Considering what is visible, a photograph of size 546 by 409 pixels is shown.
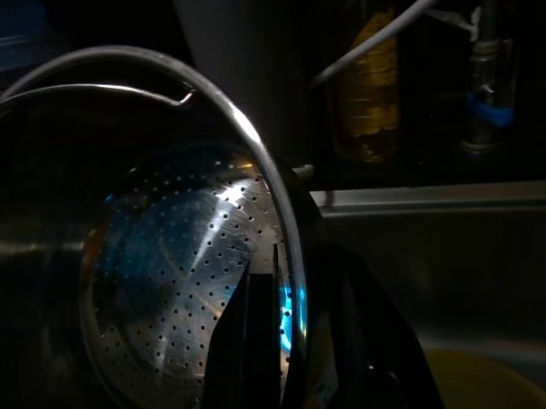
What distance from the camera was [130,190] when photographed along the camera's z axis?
185 millimetres

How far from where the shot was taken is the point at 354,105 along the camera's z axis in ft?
1.406

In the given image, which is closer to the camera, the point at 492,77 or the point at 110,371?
the point at 110,371

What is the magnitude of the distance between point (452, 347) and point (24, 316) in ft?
1.432

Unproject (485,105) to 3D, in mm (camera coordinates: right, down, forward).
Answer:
(203, -94, 348)

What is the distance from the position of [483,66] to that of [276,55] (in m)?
0.200

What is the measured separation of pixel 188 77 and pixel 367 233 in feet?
1.139

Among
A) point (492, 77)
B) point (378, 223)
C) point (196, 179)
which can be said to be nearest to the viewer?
point (196, 179)

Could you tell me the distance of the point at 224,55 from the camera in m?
0.369

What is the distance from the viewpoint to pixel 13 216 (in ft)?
0.553

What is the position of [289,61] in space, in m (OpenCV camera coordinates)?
(0.017, -0.150, 0.384)

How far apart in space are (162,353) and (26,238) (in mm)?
86

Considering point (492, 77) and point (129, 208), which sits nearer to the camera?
point (129, 208)

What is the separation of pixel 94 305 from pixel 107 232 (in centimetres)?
3.8

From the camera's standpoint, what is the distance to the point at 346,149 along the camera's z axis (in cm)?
45.8

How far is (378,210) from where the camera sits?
16.02 inches

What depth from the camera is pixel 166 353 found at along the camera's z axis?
0.171 m

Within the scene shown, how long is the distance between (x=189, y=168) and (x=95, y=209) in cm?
5.8

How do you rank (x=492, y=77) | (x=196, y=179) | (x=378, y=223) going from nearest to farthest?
(x=196, y=179) < (x=492, y=77) < (x=378, y=223)

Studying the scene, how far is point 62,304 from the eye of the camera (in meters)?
0.184

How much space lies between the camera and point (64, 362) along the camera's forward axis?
6.91 inches

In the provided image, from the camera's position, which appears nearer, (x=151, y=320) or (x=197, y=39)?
(x=151, y=320)

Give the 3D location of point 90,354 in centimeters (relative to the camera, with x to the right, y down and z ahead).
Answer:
(-9.1, 7.4, 18.0)
